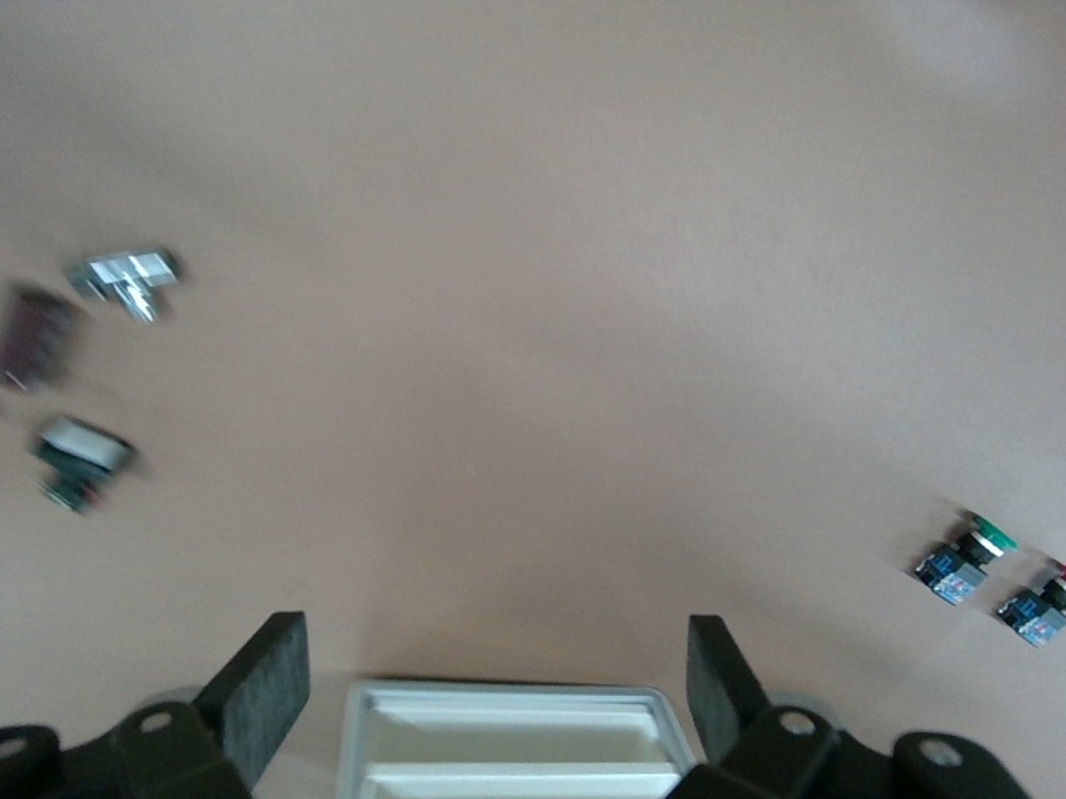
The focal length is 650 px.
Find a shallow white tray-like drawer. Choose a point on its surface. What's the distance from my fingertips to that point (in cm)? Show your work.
Where the fingertips would meet: pixel (497, 650), depth ≈ 16.4 cm
Shallow white tray-like drawer: pixel (420, 739), depth ≈ 54.5 cm
Forward = object depth − fingertip depth = 54.5 − 16.4 = 38.1 cm
Right of the fingertips ≈ -9.0 cm
Down from the fingertips ≈ 22.1 cm
Distance = √(forward² + right² + down²) = √(38.1² + (-9.0)² + 22.1²) = 45.0 cm
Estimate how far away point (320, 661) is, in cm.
55.1
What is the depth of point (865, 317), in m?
0.493
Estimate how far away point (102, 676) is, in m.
0.528
